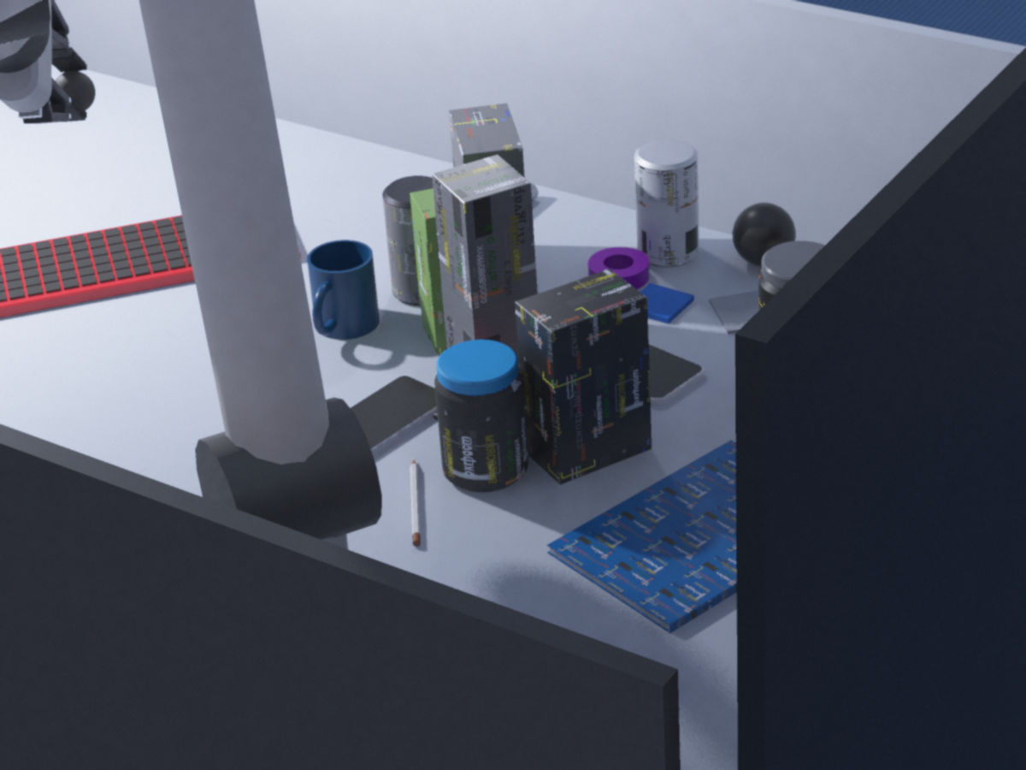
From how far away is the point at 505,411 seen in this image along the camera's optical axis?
81.96 inches

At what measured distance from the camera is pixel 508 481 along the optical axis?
212.2cm

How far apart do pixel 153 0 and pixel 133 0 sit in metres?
1.571

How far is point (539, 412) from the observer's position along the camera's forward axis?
2.117 meters

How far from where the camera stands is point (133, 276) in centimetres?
247.0

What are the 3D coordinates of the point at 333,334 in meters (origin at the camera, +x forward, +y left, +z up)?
(2.364, 0.182, 0.051)

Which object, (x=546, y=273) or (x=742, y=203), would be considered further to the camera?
(x=742, y=203)

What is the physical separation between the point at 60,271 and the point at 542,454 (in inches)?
25.29

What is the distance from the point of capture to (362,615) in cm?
163.7

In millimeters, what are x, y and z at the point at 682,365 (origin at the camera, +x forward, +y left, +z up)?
(2273, -166, 19)

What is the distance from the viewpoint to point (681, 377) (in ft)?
7.398

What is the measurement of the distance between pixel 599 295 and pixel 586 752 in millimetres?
609

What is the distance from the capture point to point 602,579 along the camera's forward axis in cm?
199.6

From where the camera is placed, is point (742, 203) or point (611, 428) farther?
point (742, 203)

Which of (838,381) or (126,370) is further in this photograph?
(126,370)

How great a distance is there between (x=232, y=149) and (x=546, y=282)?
80.0 centimetres

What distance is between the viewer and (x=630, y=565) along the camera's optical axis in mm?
2011
